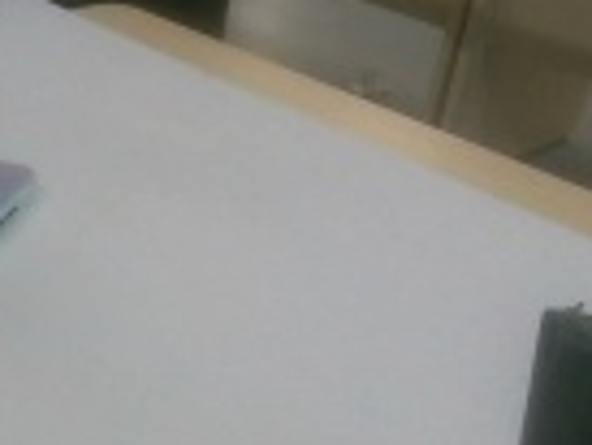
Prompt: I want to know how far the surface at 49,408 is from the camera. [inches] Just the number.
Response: 11.7

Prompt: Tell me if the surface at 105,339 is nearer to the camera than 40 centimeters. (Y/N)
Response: Y

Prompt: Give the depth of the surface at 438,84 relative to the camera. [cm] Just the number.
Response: 193.8

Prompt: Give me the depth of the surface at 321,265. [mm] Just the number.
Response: 410

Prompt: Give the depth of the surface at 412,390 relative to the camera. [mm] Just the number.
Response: 343

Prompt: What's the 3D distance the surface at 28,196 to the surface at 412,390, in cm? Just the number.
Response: 19.4

